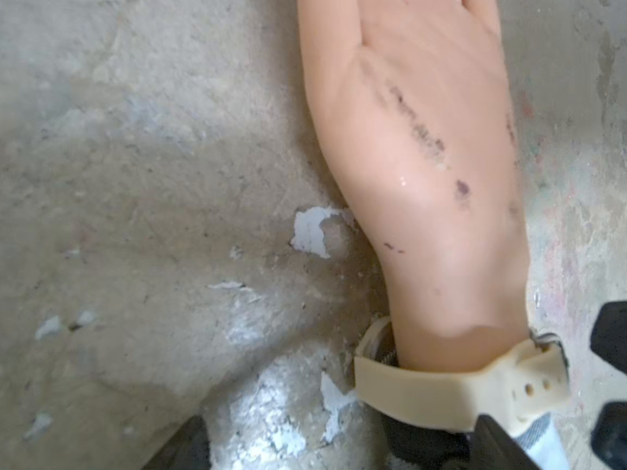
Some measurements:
### The spot at pixel (x=266, y=182) or the spot at pixel (x=529, y=114), which one's closer?
The spot at pixel (x=266, y=182)

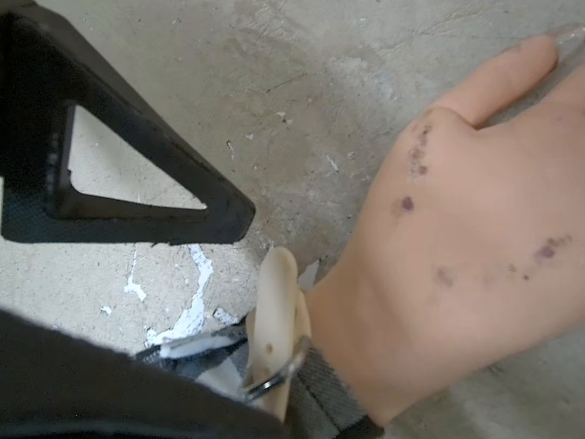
### The spot at pixel (x=491, y=385) or the spot at pixel (x=317, y=427), which one's closer?
The spot at pixel (x=317, y=427)

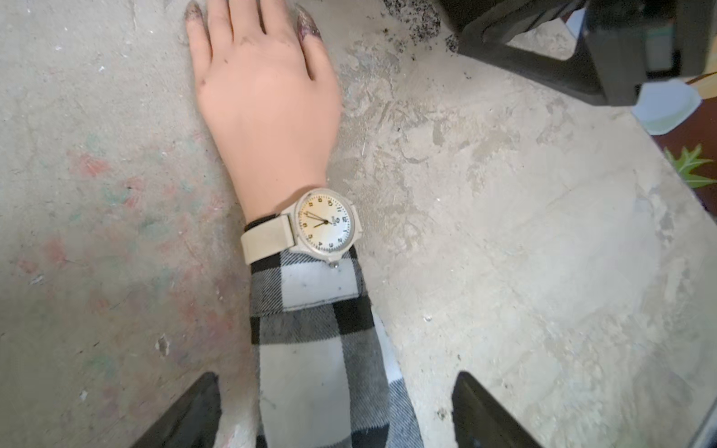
### The spot at pixel (x=481, y=268) or the spot at pixel (x=150, y=203), which one's closer?
The spot at pixel (x=150, y=203)

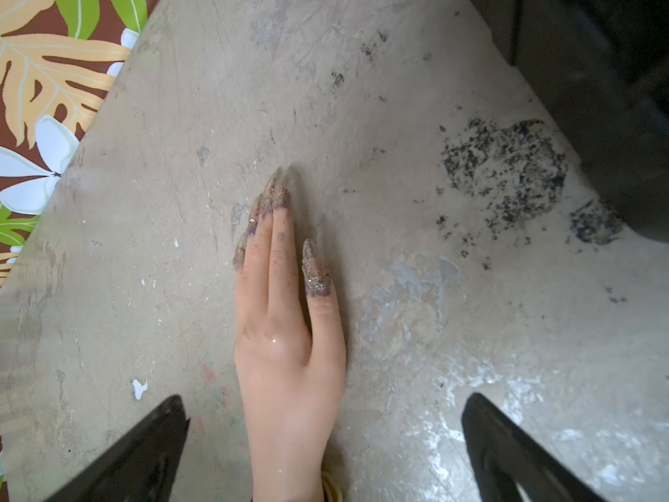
### The spot at pixel (x=568, y=431) or the spot at pixel (x=414, y=411), which one's closer?
The spot at pixel (x=568, y=431)

